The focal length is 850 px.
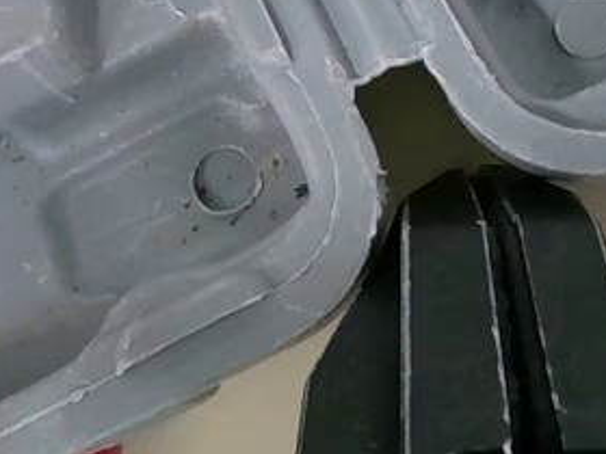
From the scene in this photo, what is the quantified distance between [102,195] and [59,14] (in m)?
0.023

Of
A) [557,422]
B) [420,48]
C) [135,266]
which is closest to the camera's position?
[557,422]

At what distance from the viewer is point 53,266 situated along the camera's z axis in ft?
0.353

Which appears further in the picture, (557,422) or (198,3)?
(198,3)

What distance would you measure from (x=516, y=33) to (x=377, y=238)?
0.099 ft

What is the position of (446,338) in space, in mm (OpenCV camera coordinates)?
(11, 8, 65)

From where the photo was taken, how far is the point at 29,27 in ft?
0.314

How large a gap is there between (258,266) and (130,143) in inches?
1.38

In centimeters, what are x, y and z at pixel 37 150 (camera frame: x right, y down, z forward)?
(-3.2, -1.0, 10.7)

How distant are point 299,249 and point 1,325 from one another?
1.88 inches

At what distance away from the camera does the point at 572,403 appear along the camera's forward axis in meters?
0.060

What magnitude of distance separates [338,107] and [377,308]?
0.021m

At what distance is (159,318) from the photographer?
0.081 metres

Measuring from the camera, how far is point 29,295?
0.353ft

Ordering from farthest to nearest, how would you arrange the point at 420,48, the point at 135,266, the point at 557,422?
the point at 135,266 > the point at 420,48 > the point at 557,422

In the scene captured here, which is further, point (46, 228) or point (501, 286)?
point (46, 228)

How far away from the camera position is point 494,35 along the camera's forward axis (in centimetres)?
8.9

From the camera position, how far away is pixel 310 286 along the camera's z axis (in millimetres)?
77

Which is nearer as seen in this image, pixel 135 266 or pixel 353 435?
pixel 353 435

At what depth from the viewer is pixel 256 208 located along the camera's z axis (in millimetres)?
100

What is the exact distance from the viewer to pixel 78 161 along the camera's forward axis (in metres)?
0.108

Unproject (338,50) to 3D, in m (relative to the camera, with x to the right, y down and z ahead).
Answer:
(0.003, -0.017, 0.082)
